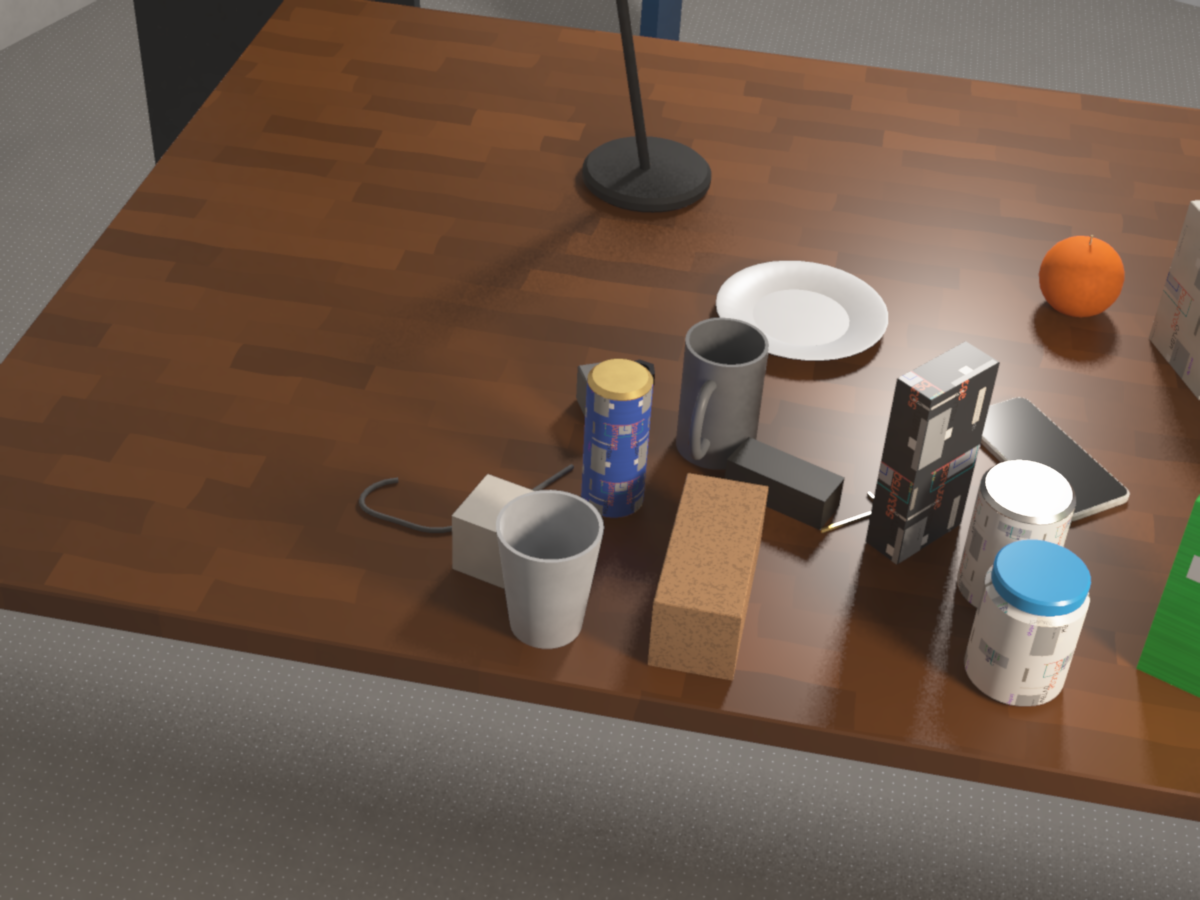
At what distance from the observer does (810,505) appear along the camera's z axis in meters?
1.450

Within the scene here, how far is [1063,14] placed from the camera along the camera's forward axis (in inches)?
171.23

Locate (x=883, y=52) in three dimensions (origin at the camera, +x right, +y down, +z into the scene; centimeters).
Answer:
(67.8, -95.1, 414.2)

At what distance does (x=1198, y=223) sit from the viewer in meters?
1.589

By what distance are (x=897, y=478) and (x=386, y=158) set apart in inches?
30.47

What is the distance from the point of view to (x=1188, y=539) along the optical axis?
1260 mm

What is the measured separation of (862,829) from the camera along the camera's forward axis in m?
2.351

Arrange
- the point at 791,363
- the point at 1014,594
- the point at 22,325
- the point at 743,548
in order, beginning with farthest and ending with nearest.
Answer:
the point at 22,325, the point at 791,363, the point at 743,548, the point at 1014,594

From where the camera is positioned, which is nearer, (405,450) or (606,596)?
(606,596)

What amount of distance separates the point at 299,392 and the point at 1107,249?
0.787m

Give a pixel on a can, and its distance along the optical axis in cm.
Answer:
(1013,517), 132.0 cm

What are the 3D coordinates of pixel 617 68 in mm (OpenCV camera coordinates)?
(21, -459, 2082)

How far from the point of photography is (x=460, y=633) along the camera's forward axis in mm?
1348

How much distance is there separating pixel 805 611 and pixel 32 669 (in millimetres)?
1505

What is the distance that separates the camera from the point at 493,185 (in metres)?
1.862

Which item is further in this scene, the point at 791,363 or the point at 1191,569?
the point at 791,363

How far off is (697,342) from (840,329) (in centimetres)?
23.5

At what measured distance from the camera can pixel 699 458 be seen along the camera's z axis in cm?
147.9

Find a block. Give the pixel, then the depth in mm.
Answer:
(787, 482), 1455 mm
